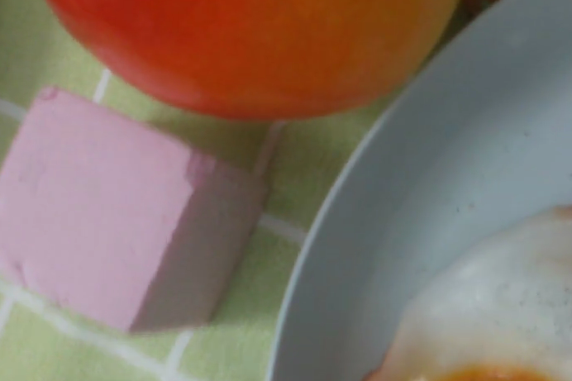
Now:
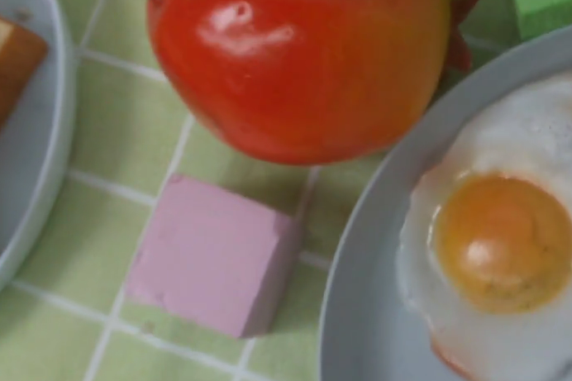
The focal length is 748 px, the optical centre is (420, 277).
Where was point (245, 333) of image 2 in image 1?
[138, 327]
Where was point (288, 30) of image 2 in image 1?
out of view
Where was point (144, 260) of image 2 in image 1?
[4, 213]
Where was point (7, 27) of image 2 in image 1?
out of view
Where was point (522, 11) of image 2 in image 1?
out of view
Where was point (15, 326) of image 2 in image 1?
out of view
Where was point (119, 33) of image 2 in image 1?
out of view
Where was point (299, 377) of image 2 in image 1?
out of view
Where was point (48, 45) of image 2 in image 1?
out of view
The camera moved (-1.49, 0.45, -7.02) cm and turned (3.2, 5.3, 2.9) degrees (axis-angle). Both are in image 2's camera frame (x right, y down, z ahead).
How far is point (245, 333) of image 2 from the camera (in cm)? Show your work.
Same point in image 1: (138, 327)
Lens distortion: small
Corrected for the turn = (138, 327) rotated by (-3.2, -5.3, -2.9) degrees = (58, 389)
Parallax in x = 58 - 245 = -187 px
Pixels from centre = 58 - 420 = -362 px
Depth = (focal length · move right - pixels from centre · move ahead) / parallax = (748 · (-1.49) - (-362) · (-7.02)) / (-187) = (-1114.52 - 2541.24) / (-187) = -3655.76 / (-187) = 19.5 cm
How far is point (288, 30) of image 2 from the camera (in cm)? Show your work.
Same point in image 1: out of view, so can't triangulate
Depth by eye ≈ 16.2 cm
